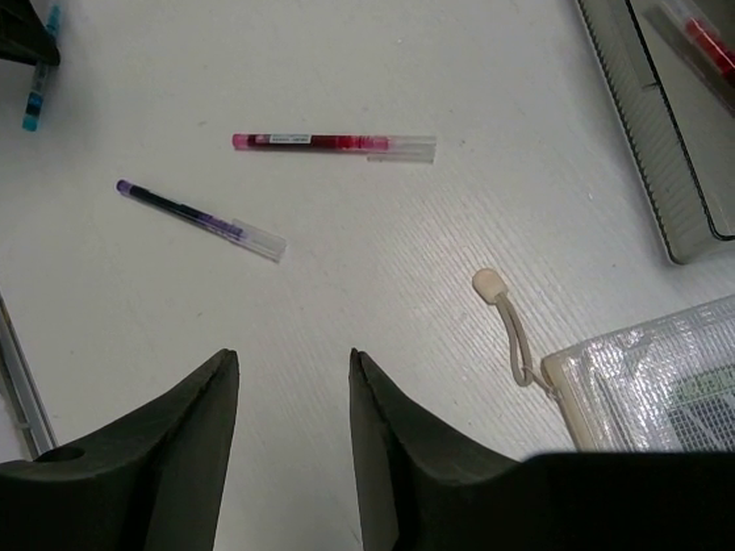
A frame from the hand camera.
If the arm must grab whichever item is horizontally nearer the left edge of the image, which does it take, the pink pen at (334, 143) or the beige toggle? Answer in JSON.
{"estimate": "the pink pen"}
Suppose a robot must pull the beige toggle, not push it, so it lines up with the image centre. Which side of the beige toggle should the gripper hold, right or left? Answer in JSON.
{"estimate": "left"}
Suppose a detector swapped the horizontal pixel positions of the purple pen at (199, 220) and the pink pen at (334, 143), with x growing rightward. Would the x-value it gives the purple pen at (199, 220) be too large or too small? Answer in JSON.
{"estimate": "too large"}
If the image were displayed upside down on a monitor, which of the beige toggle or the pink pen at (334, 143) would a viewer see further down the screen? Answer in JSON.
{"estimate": "the pink pen"}
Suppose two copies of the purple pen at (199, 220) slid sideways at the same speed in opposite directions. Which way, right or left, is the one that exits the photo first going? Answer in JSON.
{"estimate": "left"}
